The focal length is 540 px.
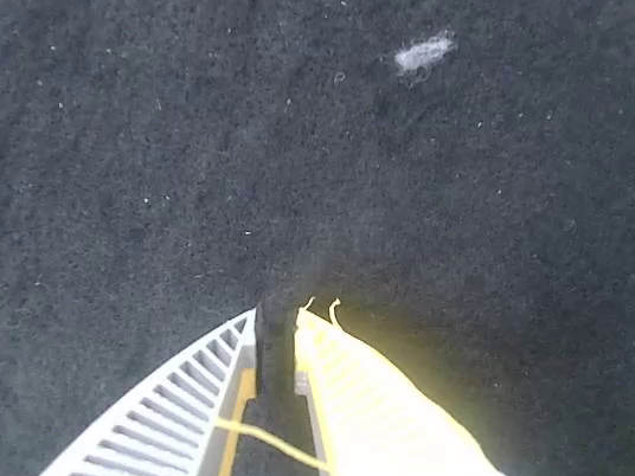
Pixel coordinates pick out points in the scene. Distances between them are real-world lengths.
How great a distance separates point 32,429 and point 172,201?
7.1 centimetres

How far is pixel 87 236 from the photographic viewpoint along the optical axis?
0.143 metres

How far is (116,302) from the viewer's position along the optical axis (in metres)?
0.142

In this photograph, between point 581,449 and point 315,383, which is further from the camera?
point 581,449

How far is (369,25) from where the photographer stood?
0.150 m

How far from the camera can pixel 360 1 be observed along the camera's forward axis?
152 mm

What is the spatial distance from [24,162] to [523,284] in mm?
141

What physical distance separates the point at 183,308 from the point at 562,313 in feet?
0.332

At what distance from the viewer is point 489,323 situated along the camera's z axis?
13.7 centimetres

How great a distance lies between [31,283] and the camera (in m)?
0.143

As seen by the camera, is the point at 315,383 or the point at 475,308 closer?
the point at 315,383

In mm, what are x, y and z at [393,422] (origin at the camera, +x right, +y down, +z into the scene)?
(13, 32, 92)

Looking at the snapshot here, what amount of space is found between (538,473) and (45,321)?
13.3 centimetres

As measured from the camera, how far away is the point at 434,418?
92 millimetres

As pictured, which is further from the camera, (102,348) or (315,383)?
(102,348)

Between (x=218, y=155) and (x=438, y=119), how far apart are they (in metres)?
0.059

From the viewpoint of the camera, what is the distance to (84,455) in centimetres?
8.4

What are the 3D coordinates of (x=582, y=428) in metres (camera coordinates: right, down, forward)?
(0.067, 0.048, 0.135)

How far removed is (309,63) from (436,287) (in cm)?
6.8

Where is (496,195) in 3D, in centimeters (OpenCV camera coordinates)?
(4.6, -1.1, 13.8)

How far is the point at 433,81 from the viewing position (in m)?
0.140
